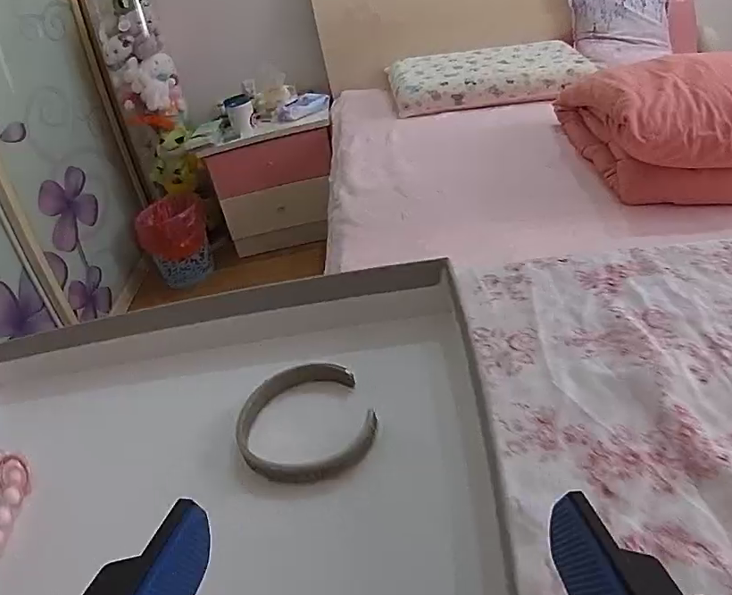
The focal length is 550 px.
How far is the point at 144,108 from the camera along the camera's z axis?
1873mm

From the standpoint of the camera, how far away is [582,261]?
1.052ft

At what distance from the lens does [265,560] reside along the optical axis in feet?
0.63

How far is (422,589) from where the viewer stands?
0.558ft

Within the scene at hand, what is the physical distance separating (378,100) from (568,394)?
1.75m

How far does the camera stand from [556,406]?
0.754 feet

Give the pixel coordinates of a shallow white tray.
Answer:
[482,459]

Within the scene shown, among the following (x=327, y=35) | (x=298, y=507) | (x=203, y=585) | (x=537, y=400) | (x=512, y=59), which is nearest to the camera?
(x=203, y=585)

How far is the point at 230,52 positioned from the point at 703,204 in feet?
5.72

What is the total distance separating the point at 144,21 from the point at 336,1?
69.4 centimetres

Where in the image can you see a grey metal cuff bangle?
[307,437]

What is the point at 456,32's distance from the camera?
1862mm

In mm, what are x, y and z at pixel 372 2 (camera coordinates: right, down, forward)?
(18, -1086, 1815)

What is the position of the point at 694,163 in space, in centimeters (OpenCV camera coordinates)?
(61.1, -26.9, 88.3)

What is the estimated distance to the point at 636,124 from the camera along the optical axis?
885mm

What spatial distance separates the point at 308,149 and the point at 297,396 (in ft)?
5.48

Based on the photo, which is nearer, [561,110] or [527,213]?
[527,213]

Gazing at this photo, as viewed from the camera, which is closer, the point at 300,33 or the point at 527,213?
the point at 527,213

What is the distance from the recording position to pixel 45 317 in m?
1.48
